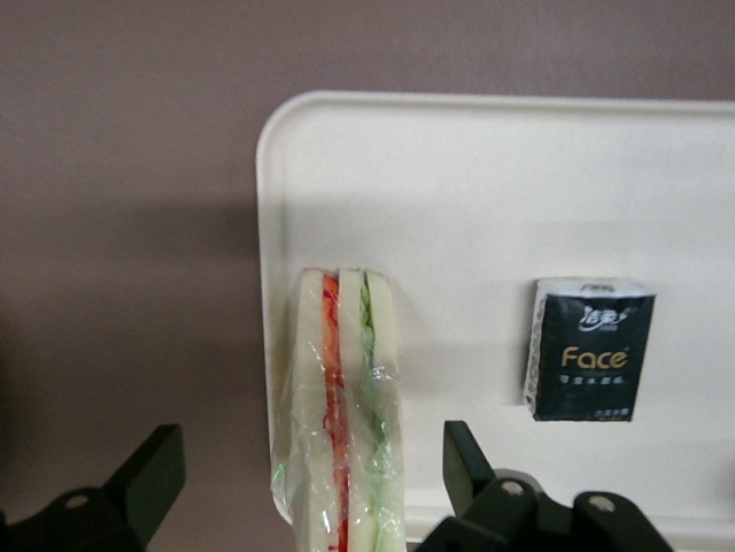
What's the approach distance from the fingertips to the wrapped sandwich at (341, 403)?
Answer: About 43 millimeters.
